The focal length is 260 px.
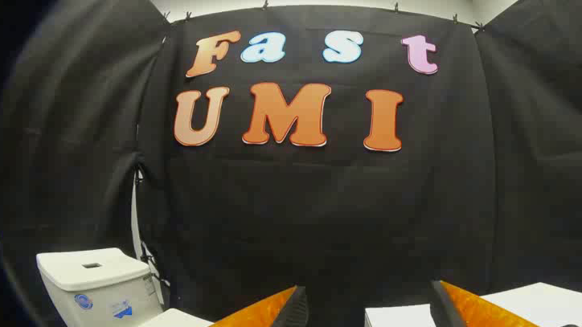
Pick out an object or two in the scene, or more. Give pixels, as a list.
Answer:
- toilet (115, 309)

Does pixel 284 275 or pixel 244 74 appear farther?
pixel 244 74

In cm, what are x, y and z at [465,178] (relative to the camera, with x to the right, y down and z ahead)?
(76.6, 6.9, 98.7)

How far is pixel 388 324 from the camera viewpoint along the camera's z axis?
0.37 metres

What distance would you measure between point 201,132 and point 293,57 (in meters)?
0.64

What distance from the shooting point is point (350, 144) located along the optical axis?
113.3cm

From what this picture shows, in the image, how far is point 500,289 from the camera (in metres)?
0.80

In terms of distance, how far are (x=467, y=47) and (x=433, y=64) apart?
312 millimetres

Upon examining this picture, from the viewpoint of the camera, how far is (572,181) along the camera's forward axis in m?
0.55

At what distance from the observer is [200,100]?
136.2 cm

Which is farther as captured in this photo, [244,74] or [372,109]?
[244,74]

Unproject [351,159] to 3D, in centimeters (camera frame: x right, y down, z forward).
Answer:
(26.1, -2.1, 112.4)

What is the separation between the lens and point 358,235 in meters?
1.07

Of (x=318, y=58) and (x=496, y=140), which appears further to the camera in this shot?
(x=318, y=58)

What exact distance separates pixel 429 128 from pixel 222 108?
102.0 cm

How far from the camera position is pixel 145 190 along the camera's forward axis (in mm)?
1458

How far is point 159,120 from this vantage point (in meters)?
1.43

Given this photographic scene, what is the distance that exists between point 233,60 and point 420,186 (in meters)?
1.24
